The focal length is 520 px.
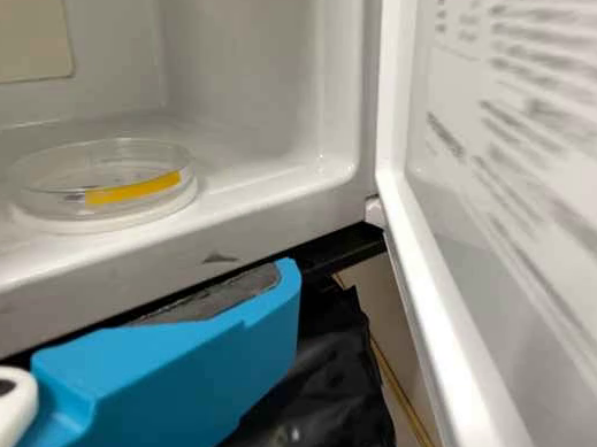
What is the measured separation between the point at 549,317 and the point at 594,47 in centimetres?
5.0

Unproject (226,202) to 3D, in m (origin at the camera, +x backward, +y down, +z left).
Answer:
(-0.282, -0.011, 0.040)

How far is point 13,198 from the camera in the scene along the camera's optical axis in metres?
0.284

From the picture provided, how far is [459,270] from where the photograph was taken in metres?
0.165

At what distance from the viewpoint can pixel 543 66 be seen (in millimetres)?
98

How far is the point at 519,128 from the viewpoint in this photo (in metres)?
0.111

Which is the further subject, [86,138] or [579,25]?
[86,138]

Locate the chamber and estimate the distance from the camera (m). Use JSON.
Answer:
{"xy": [236, 43], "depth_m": 0.380}

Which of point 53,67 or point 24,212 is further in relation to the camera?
point 53,67

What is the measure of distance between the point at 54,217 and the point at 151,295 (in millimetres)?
63

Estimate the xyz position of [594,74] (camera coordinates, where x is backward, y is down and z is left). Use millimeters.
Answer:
(-81, -23, -46)

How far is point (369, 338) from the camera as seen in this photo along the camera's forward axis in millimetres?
298

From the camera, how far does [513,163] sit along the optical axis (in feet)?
0.377

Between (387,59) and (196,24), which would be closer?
(387,59)

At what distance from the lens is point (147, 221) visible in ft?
0.853

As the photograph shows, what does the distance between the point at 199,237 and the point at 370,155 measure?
0.391ft

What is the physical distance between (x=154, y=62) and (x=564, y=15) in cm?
44.7

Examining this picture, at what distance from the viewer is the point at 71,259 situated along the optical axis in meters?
0.225
